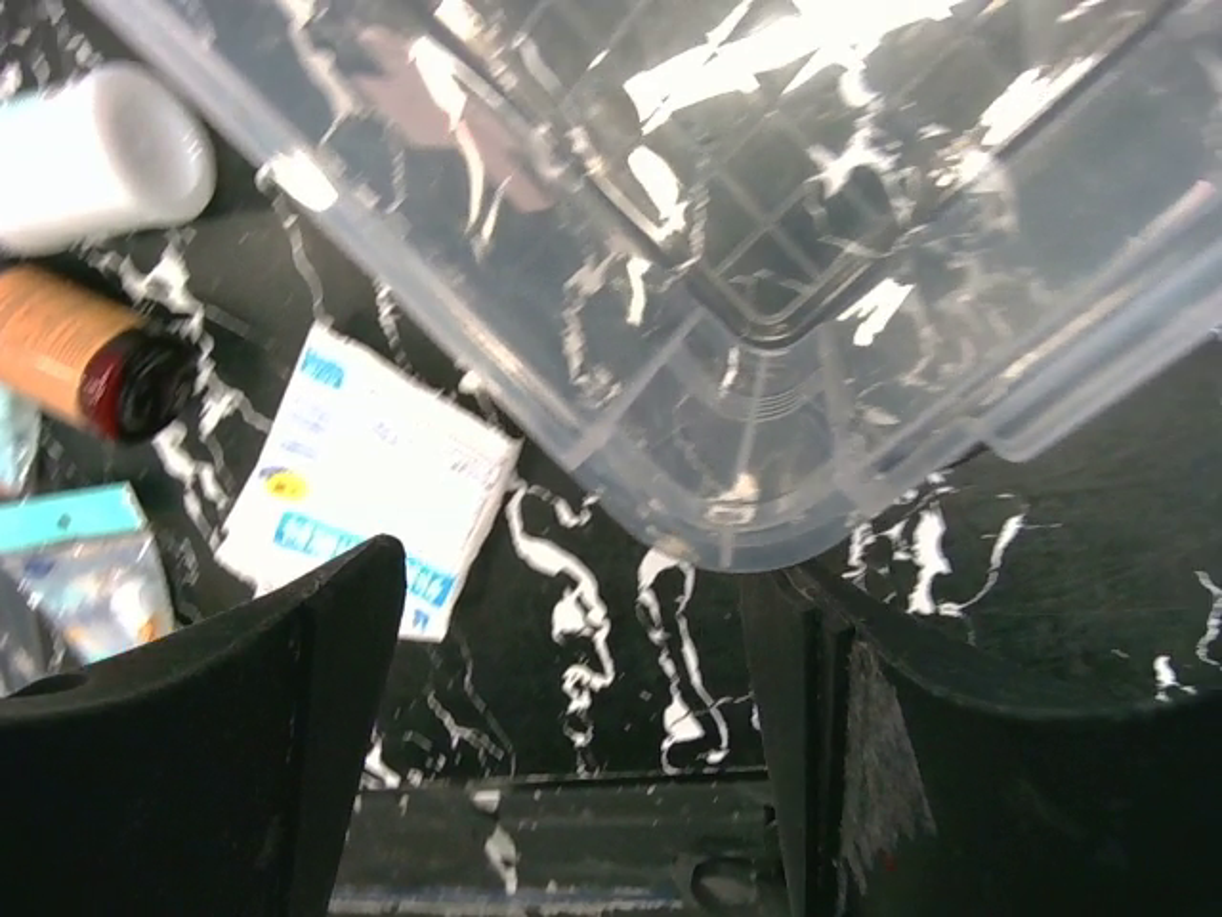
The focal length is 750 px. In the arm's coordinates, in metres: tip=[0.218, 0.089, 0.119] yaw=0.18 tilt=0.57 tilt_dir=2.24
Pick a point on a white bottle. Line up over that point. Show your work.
White bottle: at (104, 153)
Spot straight below the gripper: (674, 400)
Gap right in the image ≈ -0.162 m
Gap up in the image ≈ 0.073 m
Image right, in the arm's axes = (cos(yaw), sin(yaw)) = (cos(0.18), sin(0.18)) = (0.984, 0.179)
Image up, in the arm's axes = (-sin(yaw), cos(yaw)) = (-0.179, 0.984)
Move = gap right · image right + gap up · image up = -0.162 · (0.984, 0.179) + 0.073 · (-0.179, 0.984) = (-0.172, 0.043) m
New position = tip + move = (0.218, 0.089) + (-0.172, 0.043) = (0.046, 0.132) m
Length of the move = √((-0.172)² + 0.043²) = 0.177 m
Lined up to begin with (within 0.02 m)? 0.177 ≥ 0.02, so no
